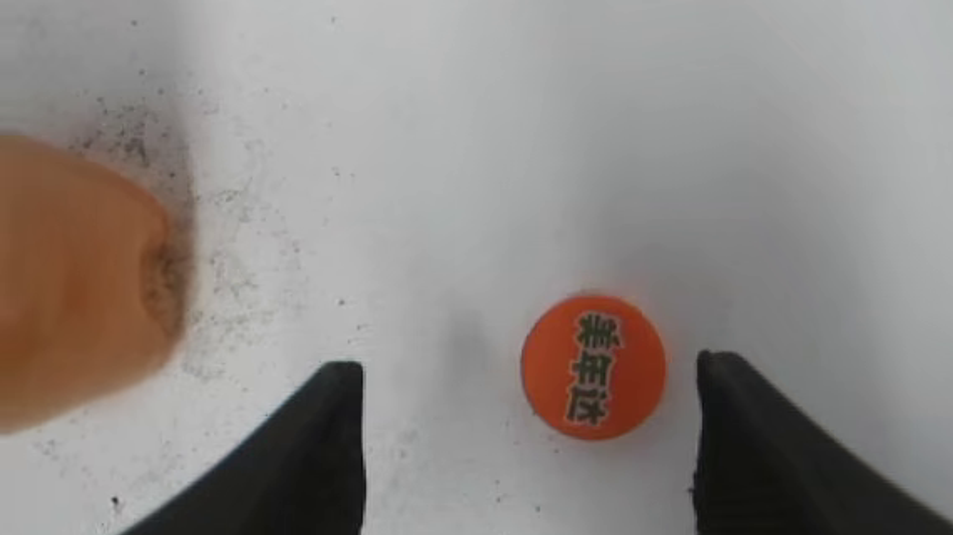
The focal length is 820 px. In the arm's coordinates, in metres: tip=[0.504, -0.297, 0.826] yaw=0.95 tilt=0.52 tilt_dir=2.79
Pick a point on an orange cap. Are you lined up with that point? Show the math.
Orange cap: pixel (592, 361)
Going straight down, the gripper lands at: (555, 397)
Gap right in the image ≈ 0.007 m
Gap up in the image ≈ 0.007 m
Image right, in the arm's axes = (cos(yaw), sin(yaw)) = (cos(0.95), sin(0.95)) = (0.582, 0.813)
Image up, in the arm's axes = (-sin(yaw), cos(yaw)) = (-0.813, 0.582)
Move = gap right * image right + gap up * image up = 0.007 * (0.582, 0.813) + 0.007 * (-0.813, 0.582) = (-0.002, 0.010) m
Goal = tip + move = (0.504, -0.297) + (-0.002, 0.010) = (0.502, -0.287) m
Length of the move = sqrt((-0.002)^2 + 0.010^2) = 0.010 m
Lined up (within 0.02 m)? 0.010 < 0.02, so yes
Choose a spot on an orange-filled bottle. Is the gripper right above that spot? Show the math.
Orange-filled bottle: pixel (91, 316)
Going straight down, the gripper lands at: (555, 397)
Gap right in the image ≈ -0.083 m
Gap up in the image ≈ 0.017 m
Image right, in the arm's axes = (cos(yaw), sin(yaw)) = (cos(0.95), sin(0.95)) = (0.582, 0.813)
Image up, in the arm's axes = (-sin(yaw), cos(yaw)) = (-0.813, 0.582)
Move = gap right * image right + gap up * image up = -0.083 * (0.582, 0.813) + 0.017 * (-0.813, 0.582) = (-0.062, -0.058) m
Goal = tip + move = (0.504, -0.297) + (-0.062, -0.058) = (0.442, -0.355) m
Length of the move = sqrt((-0.062)^2 + (-0.058)^2) = 0.085 m
Lined up (within 0.02 m)? 0.085 >= 0.02, so no
